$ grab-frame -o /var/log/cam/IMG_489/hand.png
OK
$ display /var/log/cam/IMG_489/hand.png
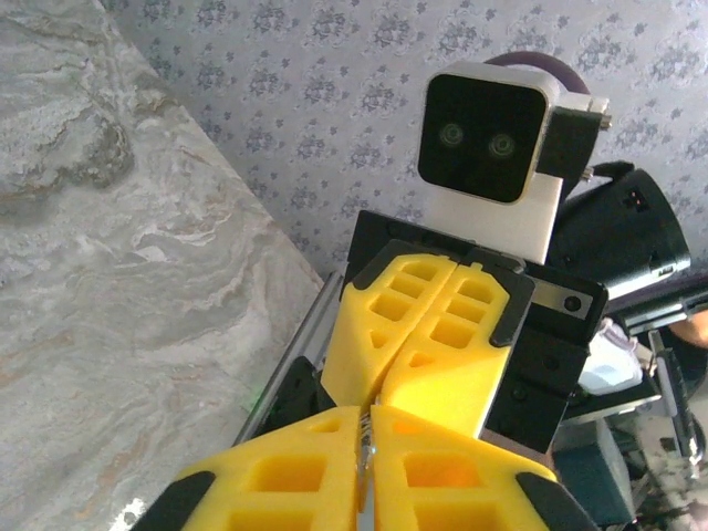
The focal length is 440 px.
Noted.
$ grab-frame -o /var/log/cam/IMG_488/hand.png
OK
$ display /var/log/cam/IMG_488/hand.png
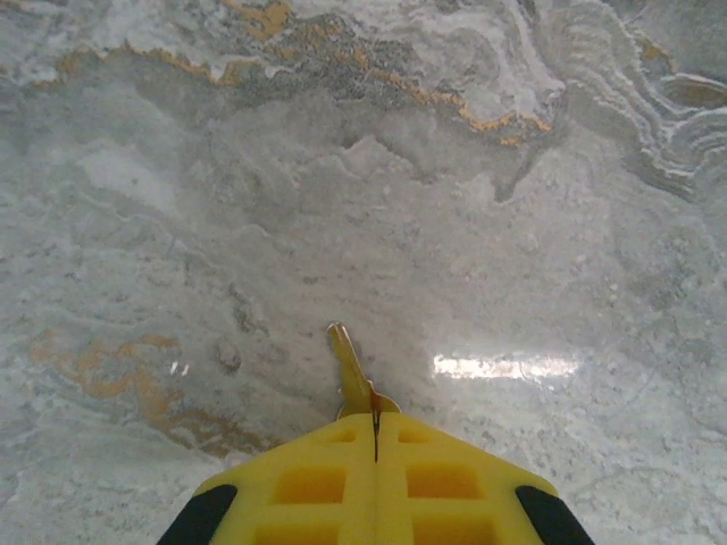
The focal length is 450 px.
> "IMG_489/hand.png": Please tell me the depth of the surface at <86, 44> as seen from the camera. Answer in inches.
20.8
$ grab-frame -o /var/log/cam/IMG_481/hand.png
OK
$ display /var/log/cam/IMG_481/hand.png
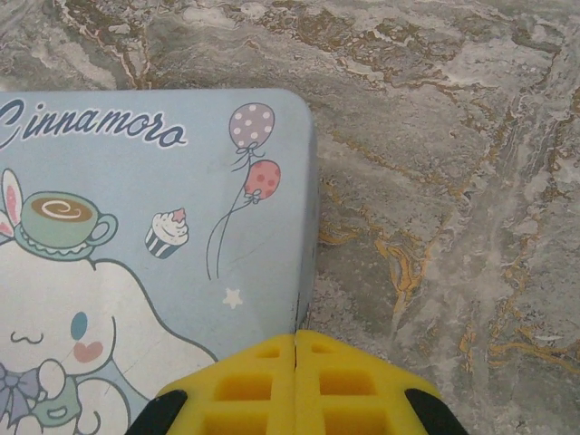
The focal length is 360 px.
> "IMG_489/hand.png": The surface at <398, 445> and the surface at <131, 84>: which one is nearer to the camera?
surface at <398, 445>
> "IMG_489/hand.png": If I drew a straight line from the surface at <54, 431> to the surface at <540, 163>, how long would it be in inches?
15.2
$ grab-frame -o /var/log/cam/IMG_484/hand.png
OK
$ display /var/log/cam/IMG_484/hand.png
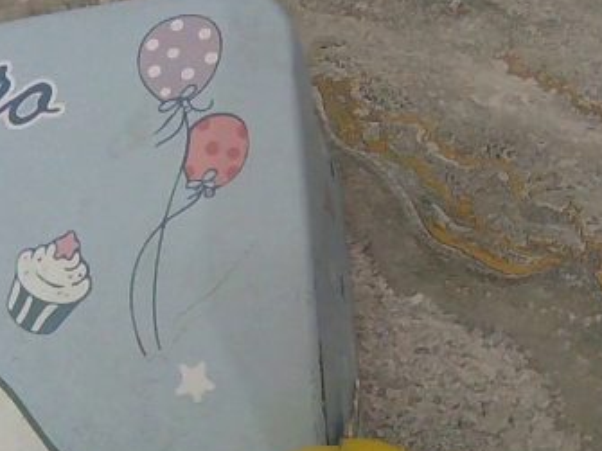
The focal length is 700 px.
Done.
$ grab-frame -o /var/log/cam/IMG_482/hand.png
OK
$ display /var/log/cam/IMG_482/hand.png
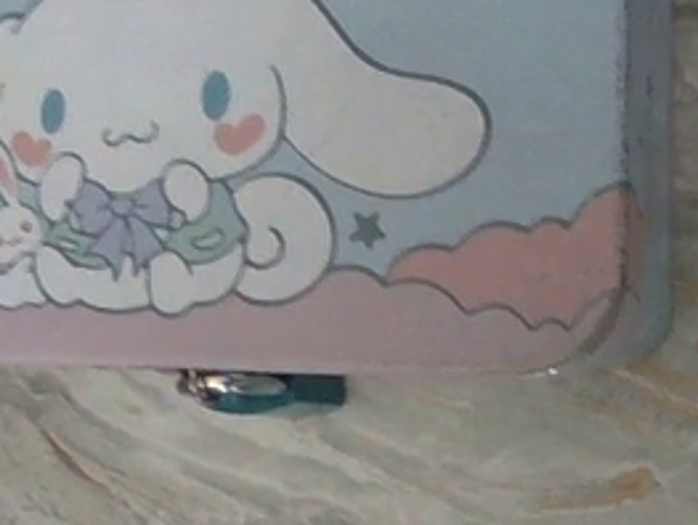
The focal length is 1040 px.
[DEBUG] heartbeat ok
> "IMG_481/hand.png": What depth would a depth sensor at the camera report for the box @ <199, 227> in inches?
4.3
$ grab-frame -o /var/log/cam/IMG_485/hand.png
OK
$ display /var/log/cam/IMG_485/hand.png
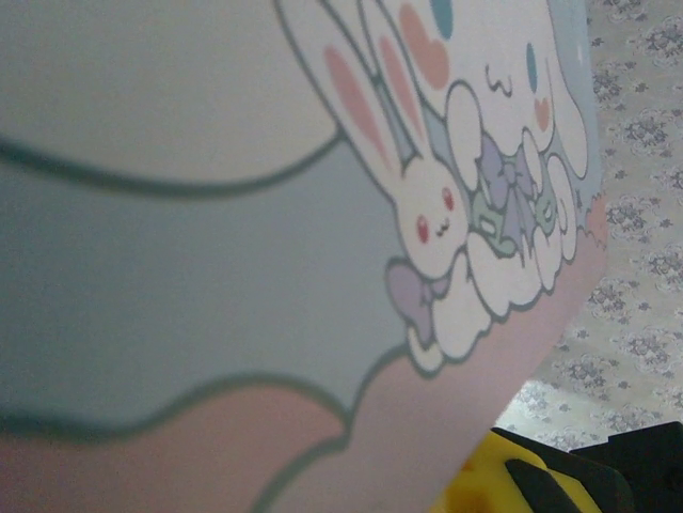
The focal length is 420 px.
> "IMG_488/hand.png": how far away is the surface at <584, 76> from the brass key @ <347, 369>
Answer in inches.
2.9
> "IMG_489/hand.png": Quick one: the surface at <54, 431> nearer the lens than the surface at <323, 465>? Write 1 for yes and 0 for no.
0
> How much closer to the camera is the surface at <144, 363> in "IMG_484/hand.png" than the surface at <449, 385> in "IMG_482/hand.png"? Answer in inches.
4.9
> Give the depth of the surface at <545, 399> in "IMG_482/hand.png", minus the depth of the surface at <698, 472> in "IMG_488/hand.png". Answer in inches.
4.2
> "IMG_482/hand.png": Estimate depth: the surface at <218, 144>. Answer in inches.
6.8
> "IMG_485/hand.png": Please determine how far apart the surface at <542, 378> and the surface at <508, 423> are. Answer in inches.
3.6
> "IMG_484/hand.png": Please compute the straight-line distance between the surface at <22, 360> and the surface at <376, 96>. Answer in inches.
4.8
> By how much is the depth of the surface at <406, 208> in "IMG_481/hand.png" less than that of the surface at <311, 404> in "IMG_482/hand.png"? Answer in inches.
2.2
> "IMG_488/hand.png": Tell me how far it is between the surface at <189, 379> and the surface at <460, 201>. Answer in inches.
2.6
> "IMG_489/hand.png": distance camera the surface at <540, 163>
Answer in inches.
5.9
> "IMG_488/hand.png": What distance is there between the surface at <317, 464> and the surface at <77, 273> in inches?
2.2
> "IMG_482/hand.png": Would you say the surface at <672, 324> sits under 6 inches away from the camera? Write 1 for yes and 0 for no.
0
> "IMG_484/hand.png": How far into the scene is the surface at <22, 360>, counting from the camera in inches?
4.3
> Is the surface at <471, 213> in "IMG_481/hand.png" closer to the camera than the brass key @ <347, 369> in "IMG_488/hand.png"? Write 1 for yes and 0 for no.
0
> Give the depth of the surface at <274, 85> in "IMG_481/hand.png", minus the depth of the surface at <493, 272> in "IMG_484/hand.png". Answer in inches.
1.3
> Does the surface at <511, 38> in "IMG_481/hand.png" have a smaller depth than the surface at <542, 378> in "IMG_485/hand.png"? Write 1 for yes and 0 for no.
1
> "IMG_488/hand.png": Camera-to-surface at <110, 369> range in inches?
3.4
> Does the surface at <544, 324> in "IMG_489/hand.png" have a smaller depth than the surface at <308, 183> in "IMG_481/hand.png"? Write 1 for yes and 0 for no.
0
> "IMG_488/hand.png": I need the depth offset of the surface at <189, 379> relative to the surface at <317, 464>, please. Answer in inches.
0.8
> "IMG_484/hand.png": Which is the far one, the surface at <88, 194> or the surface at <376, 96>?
surface at <376, 96>
